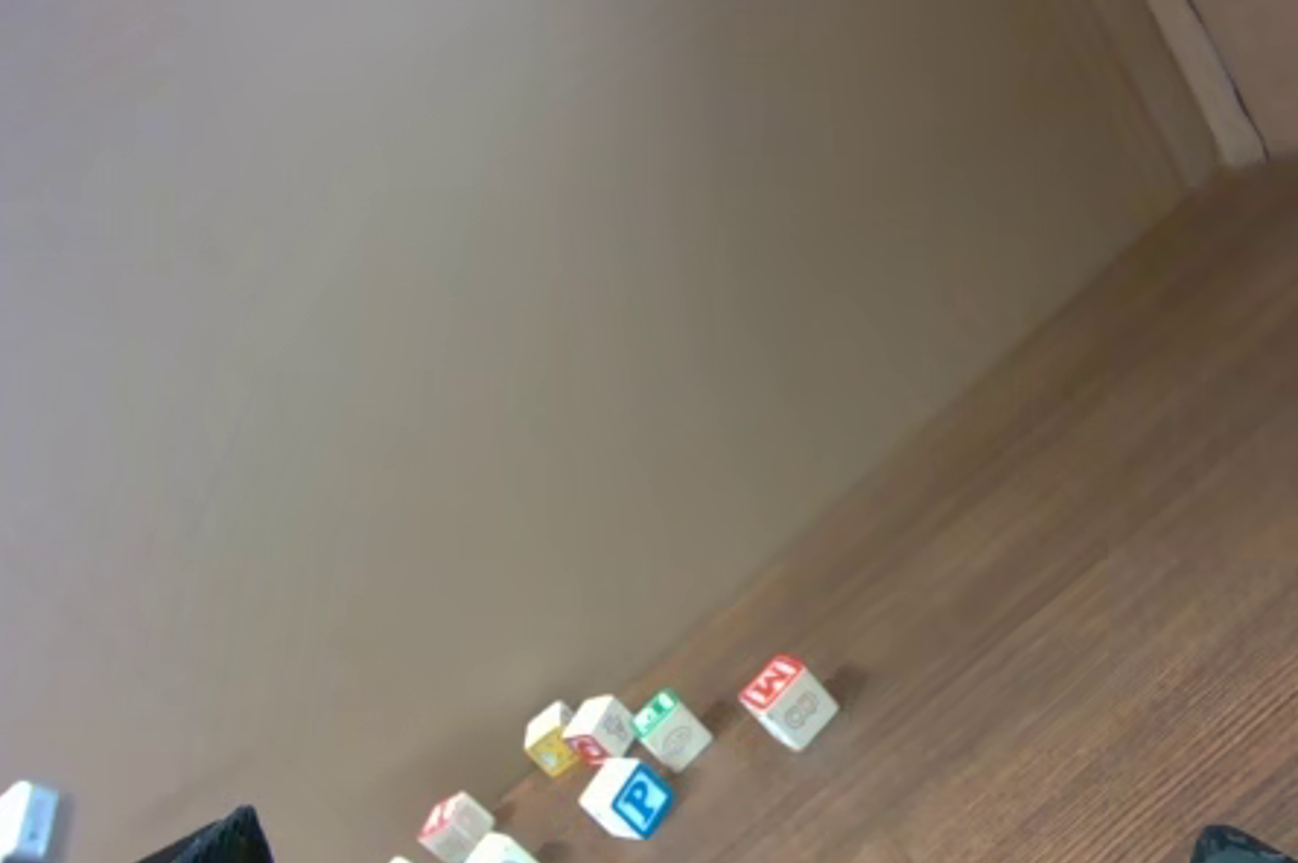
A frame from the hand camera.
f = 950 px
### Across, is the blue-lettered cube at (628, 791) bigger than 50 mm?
No

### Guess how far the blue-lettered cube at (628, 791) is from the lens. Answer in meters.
Somewhere near 0.490 m.

